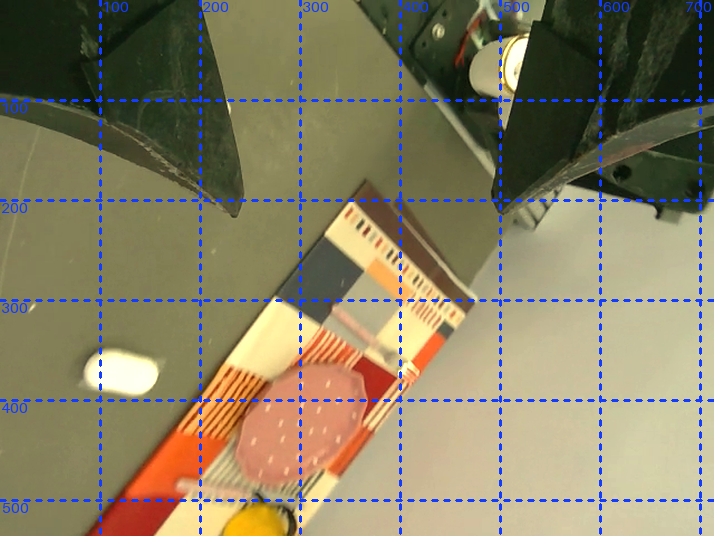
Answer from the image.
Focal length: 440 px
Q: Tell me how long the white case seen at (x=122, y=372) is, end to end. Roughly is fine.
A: 3 inches
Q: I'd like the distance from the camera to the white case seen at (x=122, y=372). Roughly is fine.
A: 16 inches
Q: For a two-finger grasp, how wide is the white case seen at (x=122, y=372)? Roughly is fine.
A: 2 inches
